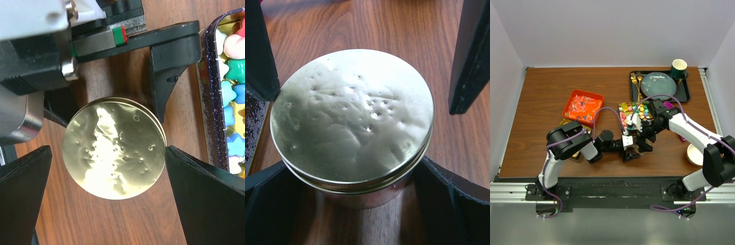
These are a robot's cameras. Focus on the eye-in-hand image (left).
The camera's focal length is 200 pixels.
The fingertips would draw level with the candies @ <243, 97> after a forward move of 2.0 inches.
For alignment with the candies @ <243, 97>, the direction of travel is right.
